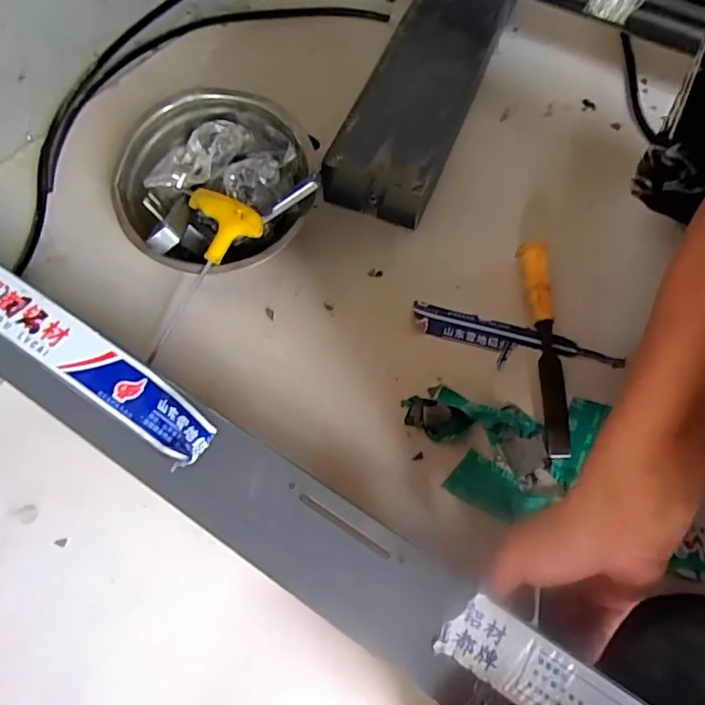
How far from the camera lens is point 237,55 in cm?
66.2

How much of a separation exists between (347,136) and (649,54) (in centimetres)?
36.4

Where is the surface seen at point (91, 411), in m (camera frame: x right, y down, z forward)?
(-0.179, 0.041, 0.365)

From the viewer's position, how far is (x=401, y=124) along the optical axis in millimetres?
507

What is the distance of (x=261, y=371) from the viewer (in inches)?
18.60

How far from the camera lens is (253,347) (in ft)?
1.585

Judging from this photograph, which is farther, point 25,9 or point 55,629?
point 25,9

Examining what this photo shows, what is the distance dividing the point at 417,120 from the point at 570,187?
0.647 feet

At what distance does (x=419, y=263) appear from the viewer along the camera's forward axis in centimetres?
52.9

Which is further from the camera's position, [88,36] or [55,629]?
[88,36]

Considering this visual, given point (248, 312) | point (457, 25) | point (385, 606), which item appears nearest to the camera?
point (385, 606)

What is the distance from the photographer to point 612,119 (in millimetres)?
610

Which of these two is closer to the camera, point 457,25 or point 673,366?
point 673,366

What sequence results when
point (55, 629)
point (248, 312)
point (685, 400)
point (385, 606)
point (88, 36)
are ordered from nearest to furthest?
point (685, 400) → point (385, 606) → point (55, 629) → point (248, 312) → point (88, 36)

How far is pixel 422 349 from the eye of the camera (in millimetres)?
488

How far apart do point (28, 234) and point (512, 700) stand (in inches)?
21.98

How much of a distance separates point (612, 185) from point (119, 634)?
62.7 centimetres

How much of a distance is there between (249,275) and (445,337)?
194mm

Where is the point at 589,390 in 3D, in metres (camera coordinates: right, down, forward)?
(0.209, 0.033, 0.468)

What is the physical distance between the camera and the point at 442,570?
0.326 meters

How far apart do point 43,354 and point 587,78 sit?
0.647 metres

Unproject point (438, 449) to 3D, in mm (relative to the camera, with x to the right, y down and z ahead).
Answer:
(72, 82, 450)

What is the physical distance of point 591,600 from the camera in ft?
1.117
